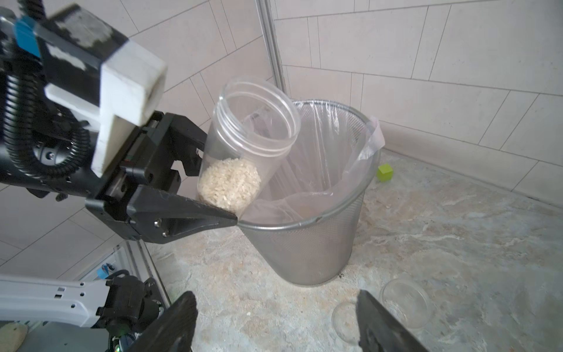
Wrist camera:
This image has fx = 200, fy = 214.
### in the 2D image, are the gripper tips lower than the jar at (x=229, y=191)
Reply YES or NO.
YES

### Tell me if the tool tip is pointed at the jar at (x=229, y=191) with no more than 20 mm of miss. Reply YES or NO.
NO

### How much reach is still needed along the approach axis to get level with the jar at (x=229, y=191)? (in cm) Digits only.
9.1

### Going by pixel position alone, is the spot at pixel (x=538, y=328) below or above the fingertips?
below

